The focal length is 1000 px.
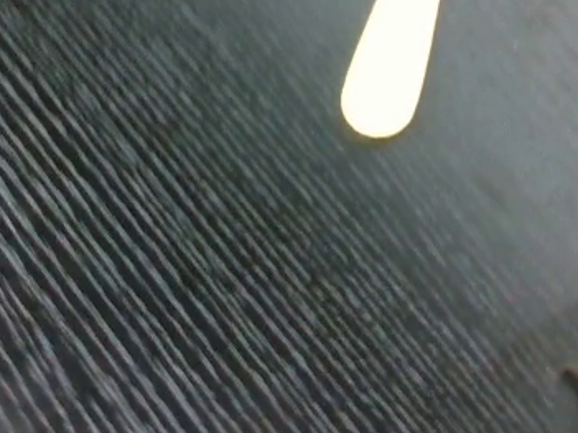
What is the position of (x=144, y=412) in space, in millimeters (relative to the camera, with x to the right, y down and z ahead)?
(-42, 57, 292)

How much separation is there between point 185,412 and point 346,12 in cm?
13.5

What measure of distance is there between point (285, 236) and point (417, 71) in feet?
0.22

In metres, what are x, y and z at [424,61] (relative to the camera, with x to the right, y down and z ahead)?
(0.042, -0.049, 0.315)

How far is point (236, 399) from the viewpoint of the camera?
29.4cm

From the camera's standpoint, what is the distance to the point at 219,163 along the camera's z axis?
1.009 ft

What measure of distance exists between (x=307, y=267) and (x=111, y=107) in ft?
0.26

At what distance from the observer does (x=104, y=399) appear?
293 millimetres

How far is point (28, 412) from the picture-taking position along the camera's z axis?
0.29 metres

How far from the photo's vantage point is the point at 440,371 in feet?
0.98

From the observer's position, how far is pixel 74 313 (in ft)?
0.97

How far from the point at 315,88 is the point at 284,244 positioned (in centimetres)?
5.1

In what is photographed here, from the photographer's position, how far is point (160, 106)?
31.0 cm

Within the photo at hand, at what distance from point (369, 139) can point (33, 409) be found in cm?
12.9

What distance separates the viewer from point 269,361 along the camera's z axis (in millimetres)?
296

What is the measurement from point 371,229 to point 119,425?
94 mm

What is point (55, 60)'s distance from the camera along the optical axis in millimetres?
312

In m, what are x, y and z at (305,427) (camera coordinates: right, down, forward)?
(0.005, 0.061, 0.293)
